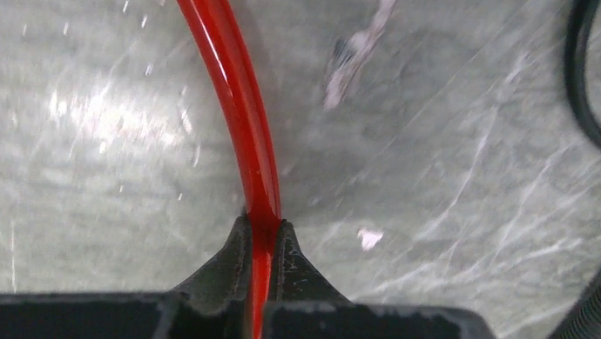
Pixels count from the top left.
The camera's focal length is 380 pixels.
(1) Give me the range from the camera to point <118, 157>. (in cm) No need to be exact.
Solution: 13 centimeters
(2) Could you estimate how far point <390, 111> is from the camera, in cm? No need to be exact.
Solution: 14 centimeters
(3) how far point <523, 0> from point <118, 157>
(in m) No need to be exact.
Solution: 0.14 meters
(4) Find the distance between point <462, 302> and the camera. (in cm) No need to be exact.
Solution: 20 centimeters
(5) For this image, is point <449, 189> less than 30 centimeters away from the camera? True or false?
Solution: true
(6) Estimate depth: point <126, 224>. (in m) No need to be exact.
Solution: 0.15 meters
